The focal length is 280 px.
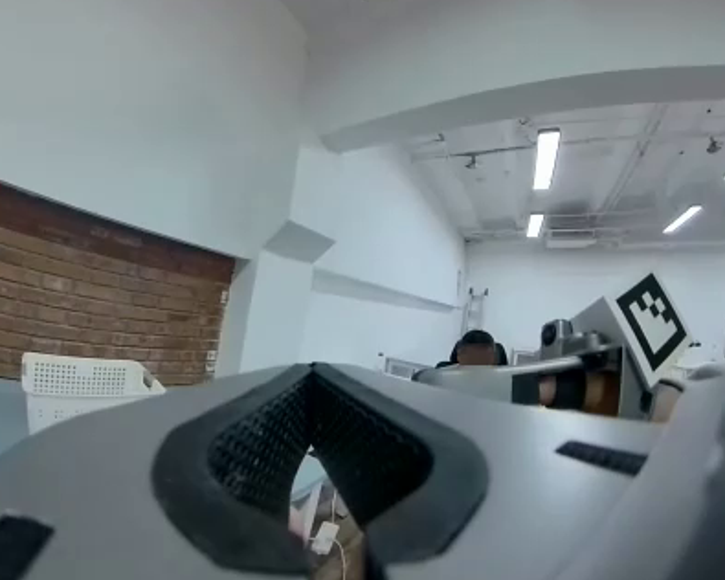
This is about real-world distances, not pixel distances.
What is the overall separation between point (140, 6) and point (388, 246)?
2551 millimetres

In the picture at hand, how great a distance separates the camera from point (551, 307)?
553.5cm

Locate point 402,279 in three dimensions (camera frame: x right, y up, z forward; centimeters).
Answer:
(44.0, 10.5, 306.2)

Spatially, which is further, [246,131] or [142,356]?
[246,131]

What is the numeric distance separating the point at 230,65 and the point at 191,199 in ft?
2.476

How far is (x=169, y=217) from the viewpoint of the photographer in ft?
2.944

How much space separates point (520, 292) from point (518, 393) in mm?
6657

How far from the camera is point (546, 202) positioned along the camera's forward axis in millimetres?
4227

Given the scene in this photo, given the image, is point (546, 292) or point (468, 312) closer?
point (546, 292)

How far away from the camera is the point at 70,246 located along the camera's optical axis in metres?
0.669

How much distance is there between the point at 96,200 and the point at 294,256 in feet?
3.220

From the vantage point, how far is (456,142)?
2.829 m

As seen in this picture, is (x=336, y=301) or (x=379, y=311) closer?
(x=336, y=301)

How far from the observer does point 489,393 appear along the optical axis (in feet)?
0.533

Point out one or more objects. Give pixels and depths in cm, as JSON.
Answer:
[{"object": "basket", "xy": [90, 384], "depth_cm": 59.8}]

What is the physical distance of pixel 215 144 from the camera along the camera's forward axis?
101.6 centimetres

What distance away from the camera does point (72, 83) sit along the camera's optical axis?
444 mm

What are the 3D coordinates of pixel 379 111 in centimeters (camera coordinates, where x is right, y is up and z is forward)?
(10.6, 84.5, 115.7)
